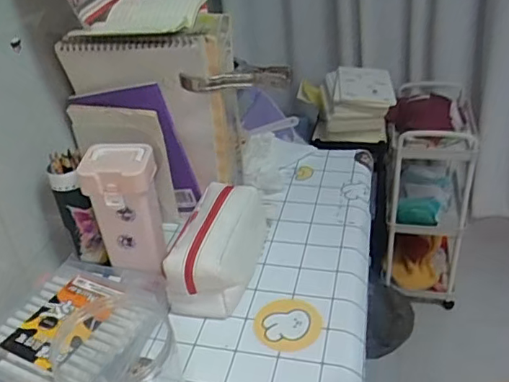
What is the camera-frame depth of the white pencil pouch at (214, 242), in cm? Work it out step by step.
Edge pixels: (250, 186), (181, 315)
Physical size across the line of sight ~ 19.1 cm
Size in pixels = sqrt((250 - 181)**2 + (315 - 186)**2) = 146 px
Focal length ~ 530 px
Depth = focal length * physical size / size in pixels = 530 * 19.1 / 146 = 69.3 cm
